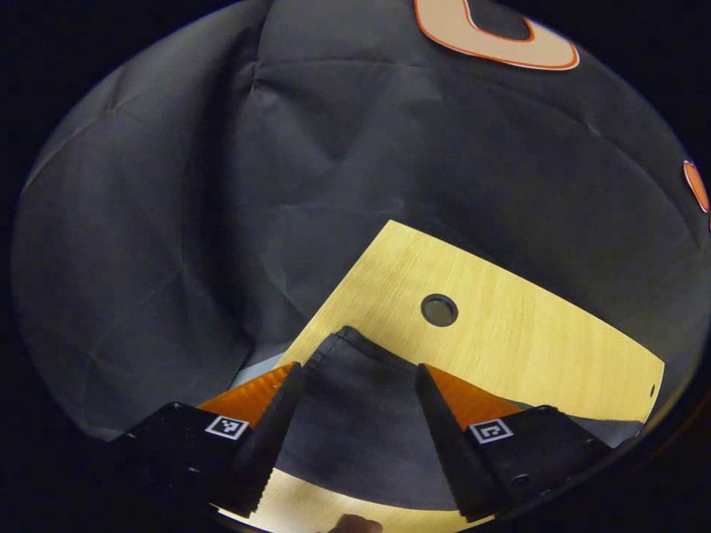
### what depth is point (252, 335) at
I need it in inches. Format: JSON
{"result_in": 31.9}

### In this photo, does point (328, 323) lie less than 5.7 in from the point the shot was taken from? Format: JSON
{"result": false}

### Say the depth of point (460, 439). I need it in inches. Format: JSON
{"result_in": 2.4}

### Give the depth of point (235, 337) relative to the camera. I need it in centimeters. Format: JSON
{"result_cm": 73.0}

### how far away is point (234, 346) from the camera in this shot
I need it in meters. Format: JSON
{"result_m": 0.742}

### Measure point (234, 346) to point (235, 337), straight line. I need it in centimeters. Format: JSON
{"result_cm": 5.5}

